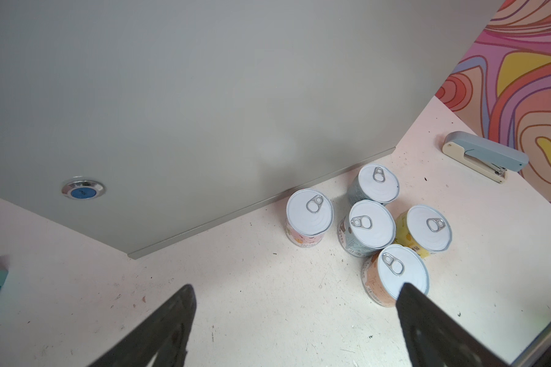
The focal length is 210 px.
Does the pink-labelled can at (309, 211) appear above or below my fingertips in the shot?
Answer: Above.
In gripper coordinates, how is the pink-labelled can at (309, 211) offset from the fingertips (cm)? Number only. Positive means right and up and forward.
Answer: (2.5, -9.6, 20.4)
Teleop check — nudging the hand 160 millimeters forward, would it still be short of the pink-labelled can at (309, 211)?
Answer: Yes.
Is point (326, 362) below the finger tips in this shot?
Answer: Yes.
